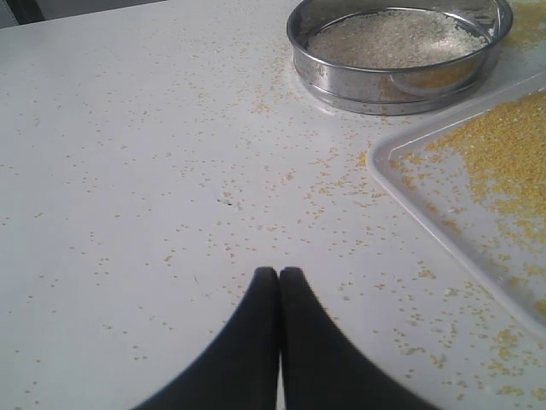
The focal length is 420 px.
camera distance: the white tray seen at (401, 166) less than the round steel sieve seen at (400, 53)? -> yes
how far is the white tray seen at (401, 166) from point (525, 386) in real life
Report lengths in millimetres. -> 164 mm
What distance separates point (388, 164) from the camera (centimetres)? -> 32.9 cm
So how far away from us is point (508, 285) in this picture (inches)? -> 9.7 in
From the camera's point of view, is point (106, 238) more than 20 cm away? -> yes
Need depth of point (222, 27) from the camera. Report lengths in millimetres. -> 558 mm
